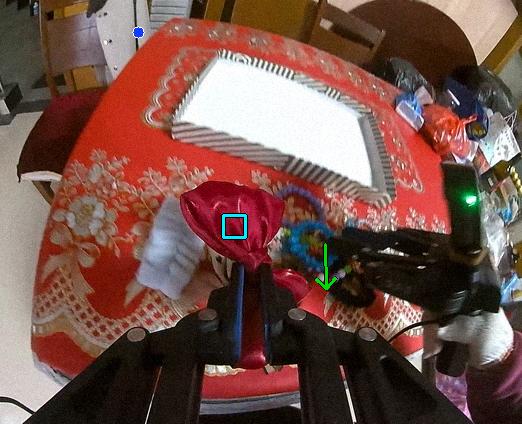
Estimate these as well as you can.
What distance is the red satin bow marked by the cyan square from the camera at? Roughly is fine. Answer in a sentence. The camera depth at the red satin bow marked by the cyan square is 5 inches.
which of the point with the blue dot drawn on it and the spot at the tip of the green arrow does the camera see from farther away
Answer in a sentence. Depth comparison of the point with the blue dot drawn on it and the spot at the tip of the green arrow: the farther is the point with the blue dot drawn on it.
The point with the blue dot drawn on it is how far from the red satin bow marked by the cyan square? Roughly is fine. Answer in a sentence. The estimated distance from the point with the blue dot drawn on it to the red satin bow marked by the cyan square is 36 inches.
